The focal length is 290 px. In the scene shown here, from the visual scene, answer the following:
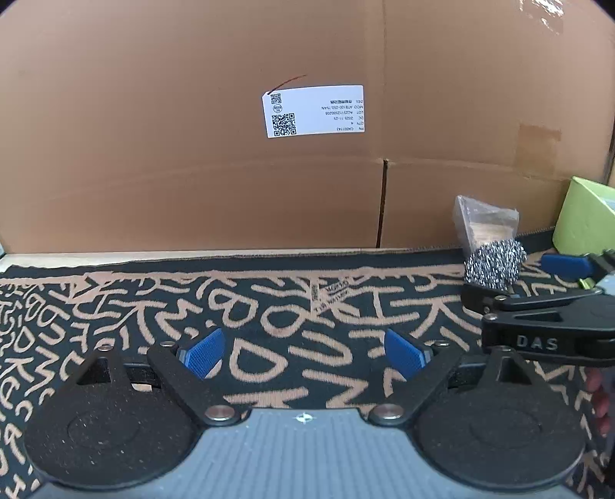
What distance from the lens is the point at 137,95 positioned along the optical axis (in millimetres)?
187

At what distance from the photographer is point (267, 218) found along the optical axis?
268mm

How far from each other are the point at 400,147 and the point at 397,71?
0.065m

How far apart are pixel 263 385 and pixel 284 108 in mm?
206

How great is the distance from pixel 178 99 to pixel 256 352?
21.4cm

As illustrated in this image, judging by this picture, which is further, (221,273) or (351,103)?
(221,273)

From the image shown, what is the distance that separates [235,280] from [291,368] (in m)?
0.114

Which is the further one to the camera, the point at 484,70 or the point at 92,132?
the point at 92,132

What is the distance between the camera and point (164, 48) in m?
0.163

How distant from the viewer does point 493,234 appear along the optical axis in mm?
238

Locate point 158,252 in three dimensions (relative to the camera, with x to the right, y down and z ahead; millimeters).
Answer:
(-171, -10, 301)

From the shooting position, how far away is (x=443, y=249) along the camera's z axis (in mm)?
269

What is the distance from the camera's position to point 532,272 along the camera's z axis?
0.748 feet

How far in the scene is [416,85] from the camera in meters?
0.183

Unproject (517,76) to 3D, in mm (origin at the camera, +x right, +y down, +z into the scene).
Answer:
(183, -161, 158)

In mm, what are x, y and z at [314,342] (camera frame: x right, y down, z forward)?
(6, 61, 210)

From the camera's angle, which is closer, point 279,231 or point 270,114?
point 270,114

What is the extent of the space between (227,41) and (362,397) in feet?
0.893

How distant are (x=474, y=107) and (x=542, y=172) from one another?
11.2 cm

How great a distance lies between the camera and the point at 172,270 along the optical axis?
0.288m

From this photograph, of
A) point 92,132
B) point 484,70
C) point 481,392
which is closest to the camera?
point 481,392

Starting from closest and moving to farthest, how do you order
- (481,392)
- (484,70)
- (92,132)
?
(481,392) → (484,70) → (92,132)

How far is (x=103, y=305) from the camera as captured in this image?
0.246m
